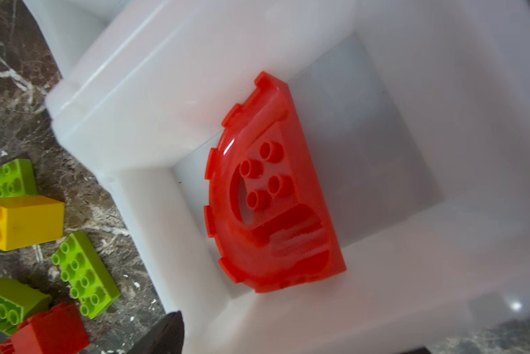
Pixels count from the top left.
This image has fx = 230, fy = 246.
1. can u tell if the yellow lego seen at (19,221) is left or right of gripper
left
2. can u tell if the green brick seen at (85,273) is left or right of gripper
left
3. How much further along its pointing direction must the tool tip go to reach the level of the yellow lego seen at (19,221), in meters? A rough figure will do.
0.09 m
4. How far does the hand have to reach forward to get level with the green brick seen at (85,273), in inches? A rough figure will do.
3 in
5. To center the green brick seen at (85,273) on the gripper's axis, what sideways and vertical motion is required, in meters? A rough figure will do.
left by 0.16 m; down by 0.05 m
